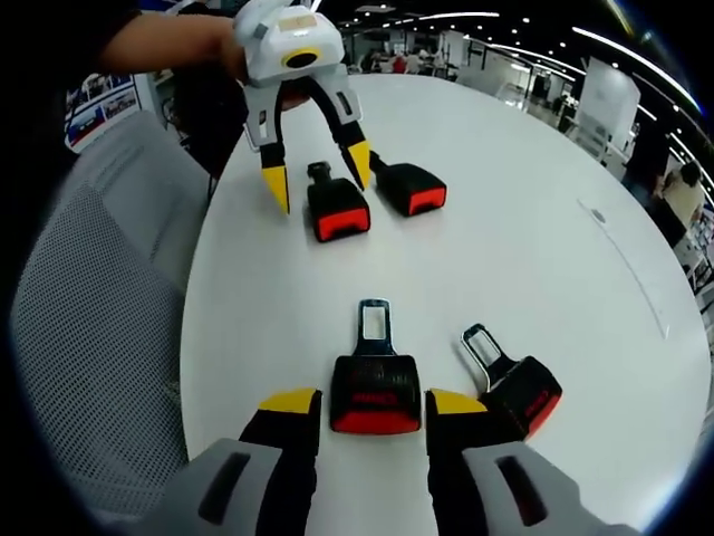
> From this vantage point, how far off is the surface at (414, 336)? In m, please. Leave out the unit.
0.166
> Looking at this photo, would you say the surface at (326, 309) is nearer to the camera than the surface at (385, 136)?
yes
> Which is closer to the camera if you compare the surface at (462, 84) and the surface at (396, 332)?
surface at (396, 332)
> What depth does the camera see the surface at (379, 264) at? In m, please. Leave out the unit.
0.204
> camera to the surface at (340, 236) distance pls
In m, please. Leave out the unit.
0.216
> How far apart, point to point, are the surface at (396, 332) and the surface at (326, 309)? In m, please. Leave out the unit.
0.056
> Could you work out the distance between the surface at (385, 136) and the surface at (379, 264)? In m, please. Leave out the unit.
0.294
